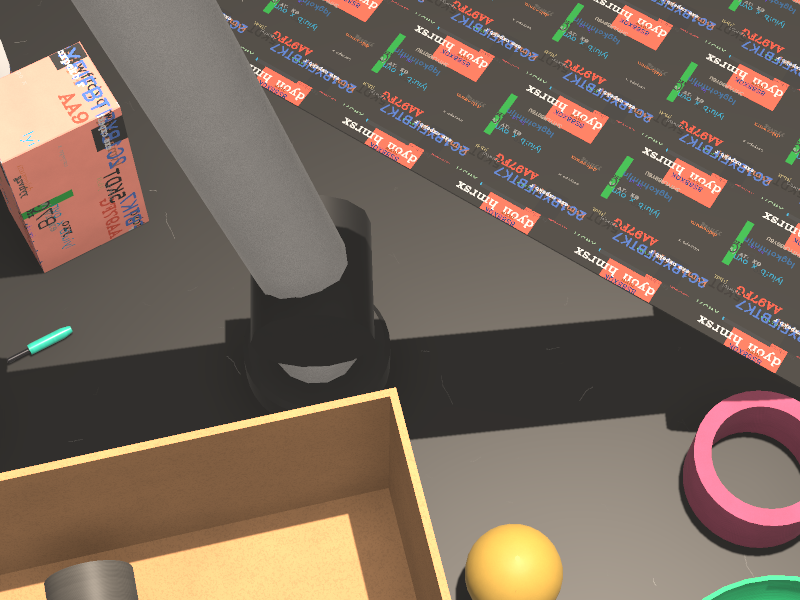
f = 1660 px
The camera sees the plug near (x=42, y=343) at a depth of 4.0 ft.
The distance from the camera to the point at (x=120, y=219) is 4.1 ft.
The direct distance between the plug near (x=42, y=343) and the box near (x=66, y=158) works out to 0.5 ft.
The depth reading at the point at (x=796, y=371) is 6.8 ft.
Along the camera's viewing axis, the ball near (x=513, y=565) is 3.6 ft out.
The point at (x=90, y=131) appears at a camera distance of 3.8 ft.
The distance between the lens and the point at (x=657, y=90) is 7.4 ft.
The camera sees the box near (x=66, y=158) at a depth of 3.8 ft.
